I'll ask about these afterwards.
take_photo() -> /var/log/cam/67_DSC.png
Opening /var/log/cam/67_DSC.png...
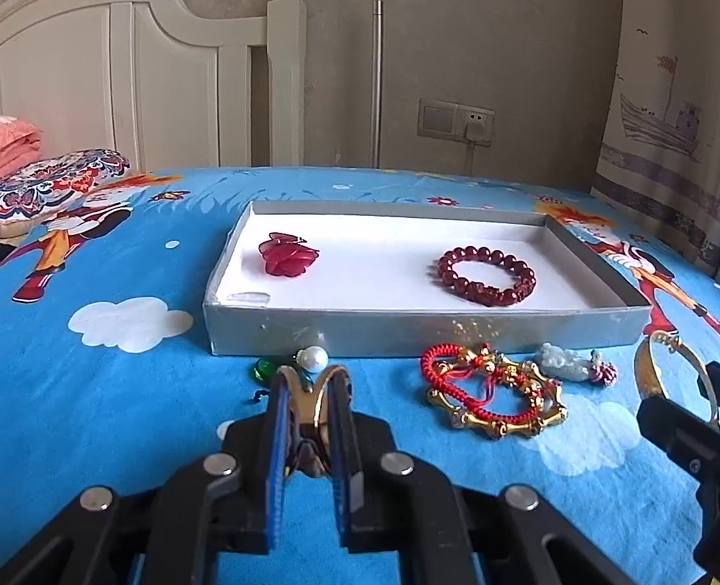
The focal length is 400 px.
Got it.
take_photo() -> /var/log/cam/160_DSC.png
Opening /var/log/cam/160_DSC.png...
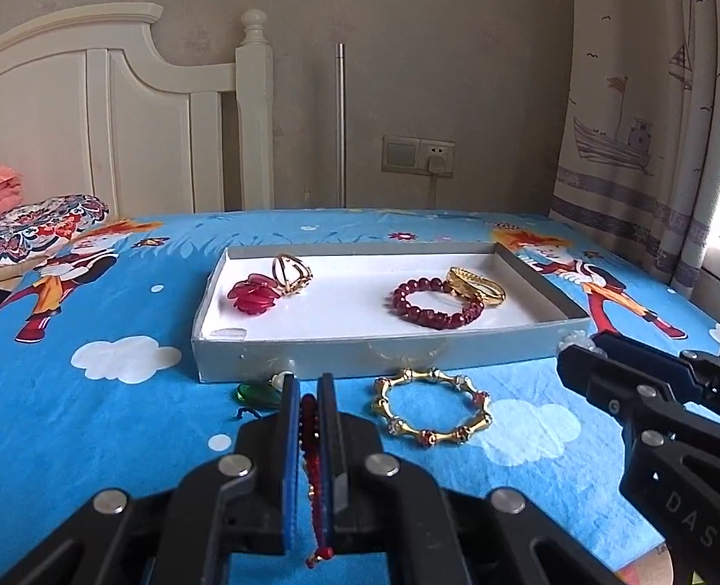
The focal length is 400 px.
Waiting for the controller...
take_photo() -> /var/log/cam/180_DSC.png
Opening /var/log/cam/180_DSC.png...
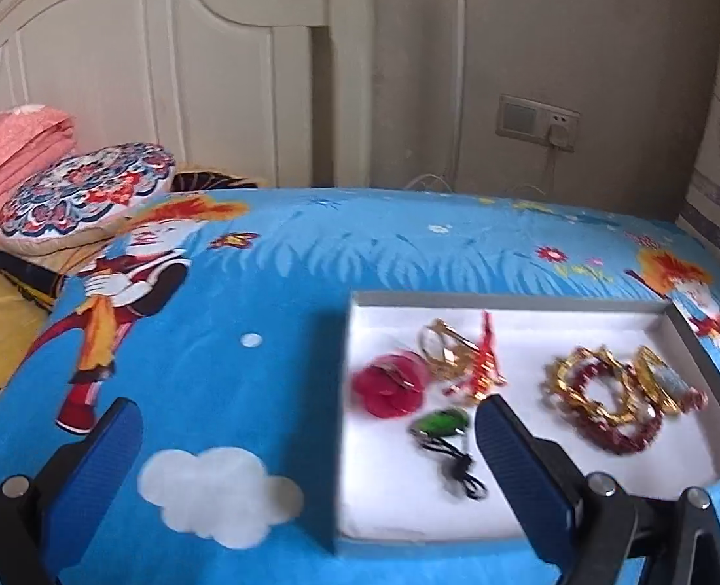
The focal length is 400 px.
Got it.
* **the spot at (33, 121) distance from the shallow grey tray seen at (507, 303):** 1124 mm
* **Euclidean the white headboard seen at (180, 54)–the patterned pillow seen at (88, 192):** 423 mm
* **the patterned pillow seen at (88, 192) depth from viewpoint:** 527 mm
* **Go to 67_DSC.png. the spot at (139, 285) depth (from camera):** 264 mm
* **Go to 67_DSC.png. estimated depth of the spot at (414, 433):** 177 mm
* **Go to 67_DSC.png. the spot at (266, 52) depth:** 745 mm
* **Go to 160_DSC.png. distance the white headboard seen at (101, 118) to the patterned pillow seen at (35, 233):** 455 mm
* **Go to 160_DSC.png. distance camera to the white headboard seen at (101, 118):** 833 mm
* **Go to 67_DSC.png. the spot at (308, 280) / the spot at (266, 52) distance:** 704 mm
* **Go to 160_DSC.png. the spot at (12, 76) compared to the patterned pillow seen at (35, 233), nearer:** the patterned pillow seen at (35, 233)
